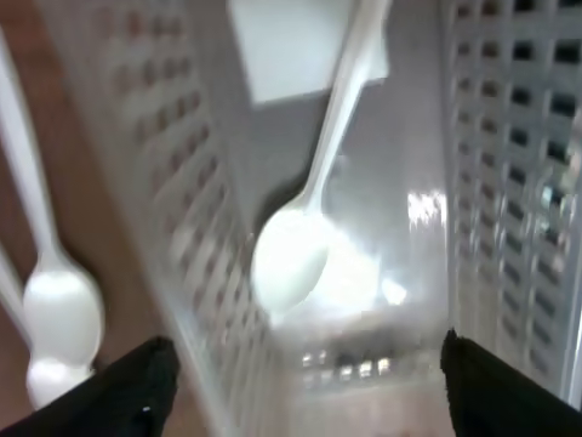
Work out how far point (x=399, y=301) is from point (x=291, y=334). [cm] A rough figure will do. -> Roughly 6 cm in a straight line.
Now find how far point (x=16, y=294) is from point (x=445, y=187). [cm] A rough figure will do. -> They're about 23 cm apart.
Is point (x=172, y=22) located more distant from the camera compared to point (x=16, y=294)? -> no
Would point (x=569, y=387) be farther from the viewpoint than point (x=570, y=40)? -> yes
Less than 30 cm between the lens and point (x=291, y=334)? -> yes
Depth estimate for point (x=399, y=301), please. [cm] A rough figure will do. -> Around 22 cm.
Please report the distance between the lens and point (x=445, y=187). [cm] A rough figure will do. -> Estimated at 19 cm.
